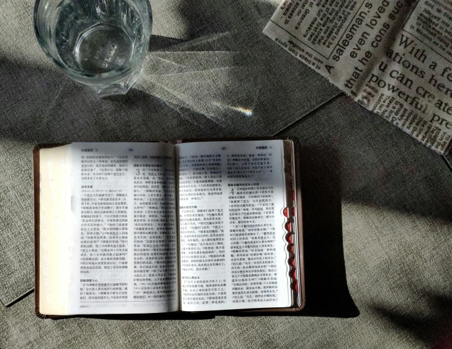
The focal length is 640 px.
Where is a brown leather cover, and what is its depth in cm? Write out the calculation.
Position in the image: (180, 312)
Edge pixels: (35, 254), (301, 234)
Apparent size = √((301 - 35)² + (254 - 234)²) = 267 px
Real size ≈ 27.6 cm
Distance from the camera = focal length · real size / apparent size = 640 · 27.6 / 267 = 66.2 cm
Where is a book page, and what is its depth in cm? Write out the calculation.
Position in the image: (123, 229)
Edge pixels: (122, 143), (125, 312)
Apparent size = √((125 - 122)² + (312 - 143)²) = 169 px
Real size ≈ 17.1 cm
Distance from the camera = focal length · real size / apparent size = 640 · 17.1 / 169 = 64.8 cm
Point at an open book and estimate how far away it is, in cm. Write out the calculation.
Position in the image: (166, 228)
Edge pixels: (36, 229), (300, 226)
Apparent size = √((300 - 36)² + (229 - 226)²) = 264 px
Real size ≈ 26.9 cm
Distance from the camera = focal length · real size / apparent size = 640 · 26.9 / 264 = 65.2 cm
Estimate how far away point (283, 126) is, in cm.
69.0
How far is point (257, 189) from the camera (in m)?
0.664
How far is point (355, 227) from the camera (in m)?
0.683
